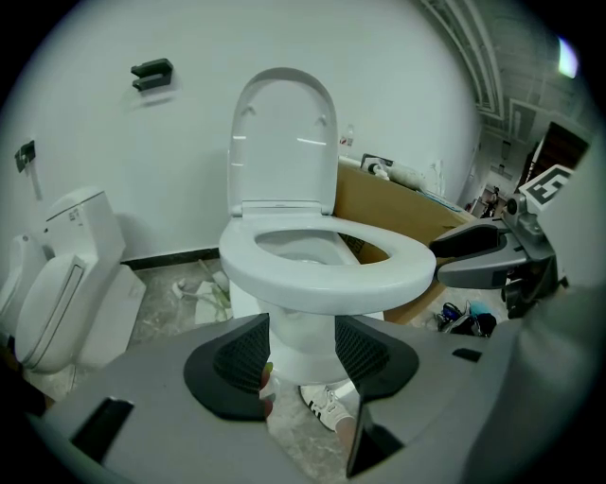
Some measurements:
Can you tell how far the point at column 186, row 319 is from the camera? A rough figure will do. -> ~52 cm.
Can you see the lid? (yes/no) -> Yes.
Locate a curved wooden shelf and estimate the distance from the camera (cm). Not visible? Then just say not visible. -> not visible
